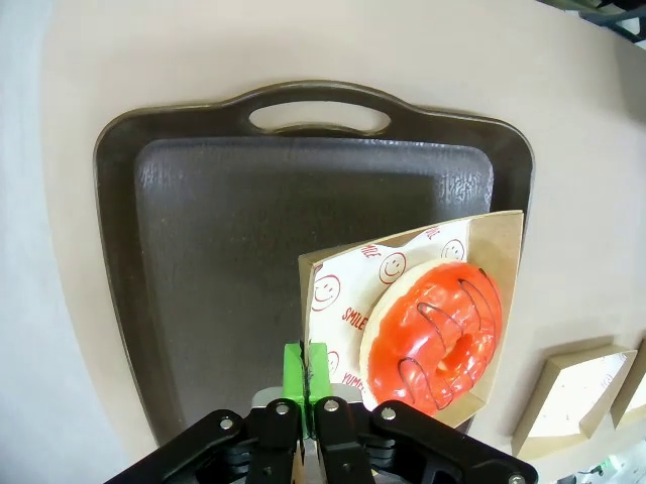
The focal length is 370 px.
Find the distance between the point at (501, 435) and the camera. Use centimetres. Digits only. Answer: 34.4
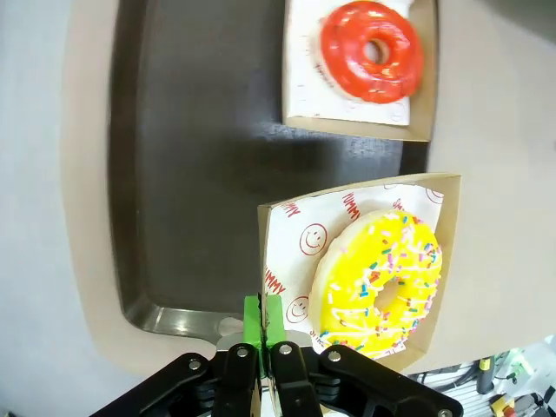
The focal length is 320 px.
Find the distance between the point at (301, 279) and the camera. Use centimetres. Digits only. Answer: 16.0
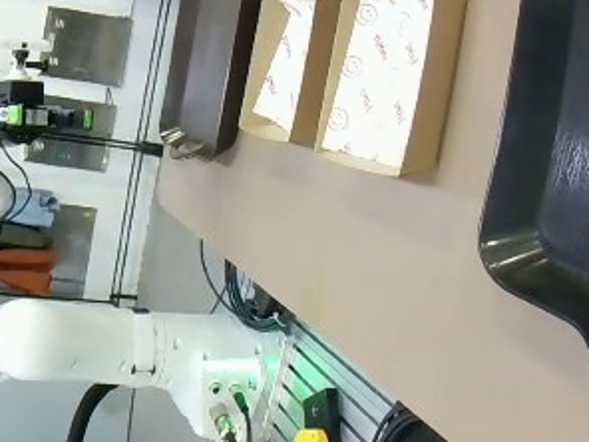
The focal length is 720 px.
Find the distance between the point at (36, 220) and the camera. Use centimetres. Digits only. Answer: 409.5
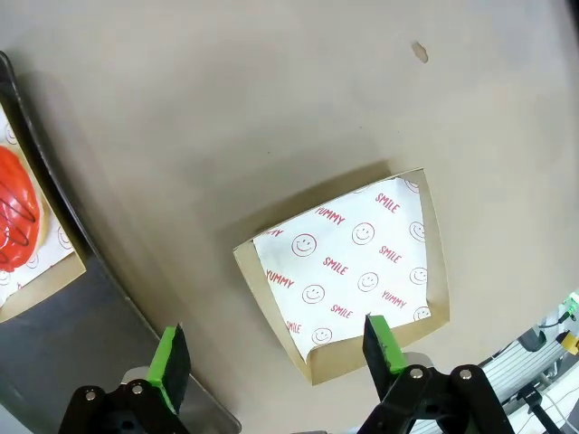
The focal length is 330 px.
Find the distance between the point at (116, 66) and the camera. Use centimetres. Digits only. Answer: 17.8
